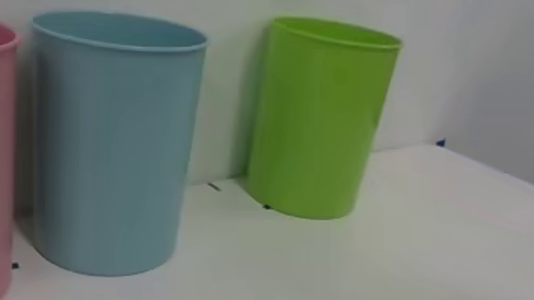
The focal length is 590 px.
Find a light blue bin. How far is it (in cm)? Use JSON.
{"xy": [115, 118], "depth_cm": 50.0}
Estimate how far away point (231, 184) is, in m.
0.813
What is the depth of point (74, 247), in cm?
56.0
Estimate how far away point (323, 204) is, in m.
0.742
